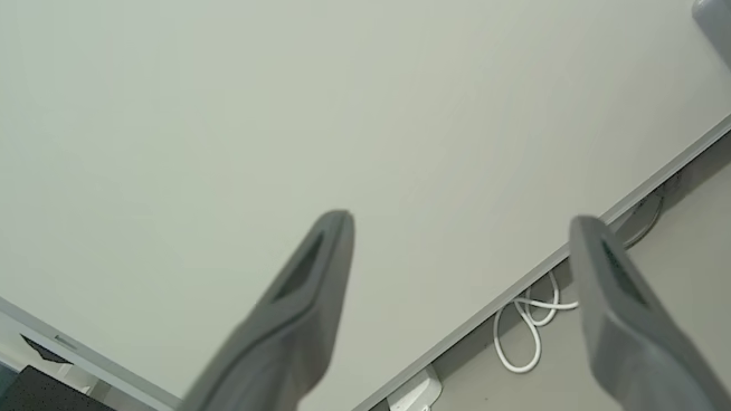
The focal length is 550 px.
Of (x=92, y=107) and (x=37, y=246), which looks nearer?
(x=92, y=107)

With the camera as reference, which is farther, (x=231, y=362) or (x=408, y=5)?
(x=408, y=5)

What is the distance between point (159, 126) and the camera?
2.342ft

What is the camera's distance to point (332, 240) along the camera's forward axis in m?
0.095

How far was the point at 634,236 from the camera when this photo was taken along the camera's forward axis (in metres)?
0.771

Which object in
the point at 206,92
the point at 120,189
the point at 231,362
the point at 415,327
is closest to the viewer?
the point at 231,362

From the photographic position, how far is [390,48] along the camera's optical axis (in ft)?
2.121

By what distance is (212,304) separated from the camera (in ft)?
2.777

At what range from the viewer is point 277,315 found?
82 millimetres

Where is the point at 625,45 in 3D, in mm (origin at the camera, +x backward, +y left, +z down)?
(-622, -314, -197)

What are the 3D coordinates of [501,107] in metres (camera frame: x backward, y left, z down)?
(-0.671, -0.169, -0.124)

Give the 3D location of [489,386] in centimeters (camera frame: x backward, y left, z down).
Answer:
(-83.3, -19.0, 28.5)

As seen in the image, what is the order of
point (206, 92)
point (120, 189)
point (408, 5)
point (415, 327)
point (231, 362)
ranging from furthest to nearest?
1. point (415, 327)
2. point (120, 189)
3. point (206, 92)
4. point (408, 5)
5. point (231, 362)

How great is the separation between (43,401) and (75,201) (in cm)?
150.7

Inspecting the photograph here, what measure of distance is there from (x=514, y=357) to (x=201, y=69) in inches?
23.45

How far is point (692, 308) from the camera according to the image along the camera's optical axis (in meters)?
0.618

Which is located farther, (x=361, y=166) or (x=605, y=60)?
(x=361, y=166)

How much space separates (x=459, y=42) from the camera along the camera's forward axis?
2.088 feet

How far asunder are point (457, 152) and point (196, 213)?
356 millimetres

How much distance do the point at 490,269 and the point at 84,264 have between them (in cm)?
56.5

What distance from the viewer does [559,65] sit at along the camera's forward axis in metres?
0.641

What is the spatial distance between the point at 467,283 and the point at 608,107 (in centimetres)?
32.6

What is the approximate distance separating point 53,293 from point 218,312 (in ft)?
0.742
